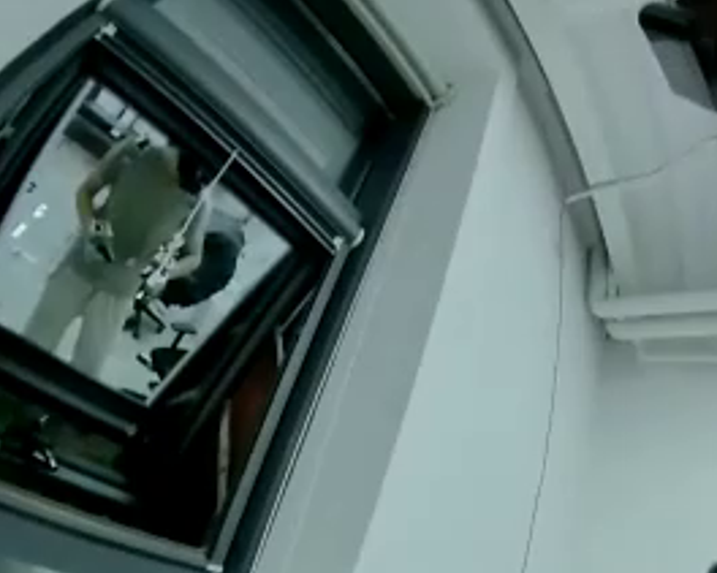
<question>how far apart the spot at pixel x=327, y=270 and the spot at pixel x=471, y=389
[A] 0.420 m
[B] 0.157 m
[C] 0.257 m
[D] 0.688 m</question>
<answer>A</answer>
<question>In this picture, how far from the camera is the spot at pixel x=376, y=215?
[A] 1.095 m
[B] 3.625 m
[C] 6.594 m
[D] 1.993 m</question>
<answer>A</answer>
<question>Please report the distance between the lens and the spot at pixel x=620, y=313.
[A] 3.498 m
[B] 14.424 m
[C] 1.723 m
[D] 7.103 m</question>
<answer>C</answer>
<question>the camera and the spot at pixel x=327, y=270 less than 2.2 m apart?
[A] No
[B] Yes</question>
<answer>B</answer>
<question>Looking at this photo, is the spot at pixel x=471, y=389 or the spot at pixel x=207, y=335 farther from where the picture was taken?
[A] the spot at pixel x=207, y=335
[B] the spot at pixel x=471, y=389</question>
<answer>A</answer>
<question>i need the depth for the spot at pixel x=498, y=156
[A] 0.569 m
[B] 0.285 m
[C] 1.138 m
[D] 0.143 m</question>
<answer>C</answer>
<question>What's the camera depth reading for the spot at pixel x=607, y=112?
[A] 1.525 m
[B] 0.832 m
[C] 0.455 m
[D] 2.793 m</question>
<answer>A</answer>
